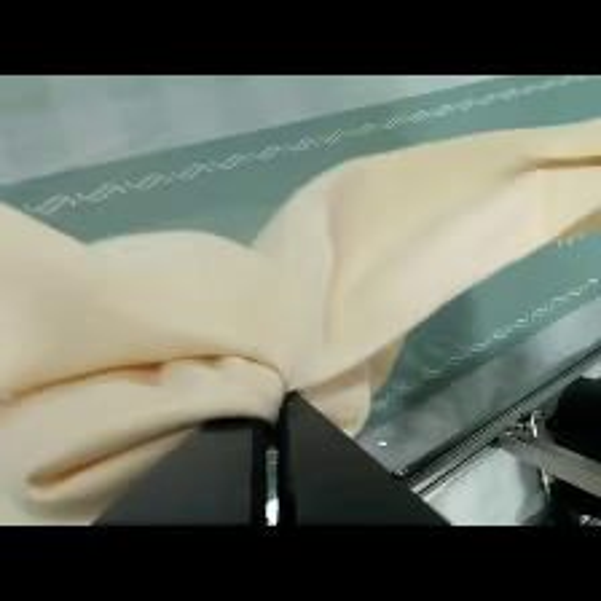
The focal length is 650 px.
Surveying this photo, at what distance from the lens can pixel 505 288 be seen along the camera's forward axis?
64.8 centimetres

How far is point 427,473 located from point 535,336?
0.21 meters

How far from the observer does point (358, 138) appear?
0.55 meters

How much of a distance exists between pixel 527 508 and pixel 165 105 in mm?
516

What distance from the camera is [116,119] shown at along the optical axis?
0.43 metres

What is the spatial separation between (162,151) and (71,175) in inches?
2.67

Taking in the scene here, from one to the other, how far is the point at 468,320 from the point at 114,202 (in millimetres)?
353

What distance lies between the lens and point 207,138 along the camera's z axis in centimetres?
46.8

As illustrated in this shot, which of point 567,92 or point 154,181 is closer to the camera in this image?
point 154,181

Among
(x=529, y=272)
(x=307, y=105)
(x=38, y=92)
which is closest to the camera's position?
(x=38, y=92)

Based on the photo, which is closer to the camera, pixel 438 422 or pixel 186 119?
pixel 186 119

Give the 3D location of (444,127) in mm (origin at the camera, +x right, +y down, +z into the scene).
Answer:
(156, -175, 613)

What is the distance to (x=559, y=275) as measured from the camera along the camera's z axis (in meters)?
0.70

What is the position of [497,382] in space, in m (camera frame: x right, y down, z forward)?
(0.213, 0.070, 0.632)

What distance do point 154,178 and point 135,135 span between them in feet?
0.10

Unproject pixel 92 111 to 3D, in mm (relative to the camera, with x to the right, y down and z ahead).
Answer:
(-123, -131, 422)

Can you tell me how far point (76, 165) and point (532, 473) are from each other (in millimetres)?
524

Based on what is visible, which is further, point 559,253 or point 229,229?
point 559,253

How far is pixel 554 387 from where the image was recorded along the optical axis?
0.67 m

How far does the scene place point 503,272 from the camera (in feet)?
2.13

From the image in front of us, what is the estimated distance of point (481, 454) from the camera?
1.952 ft

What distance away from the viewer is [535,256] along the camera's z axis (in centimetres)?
68.0

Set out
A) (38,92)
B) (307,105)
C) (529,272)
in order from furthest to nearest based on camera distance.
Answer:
(529,272)
(307,105)
(38,92)
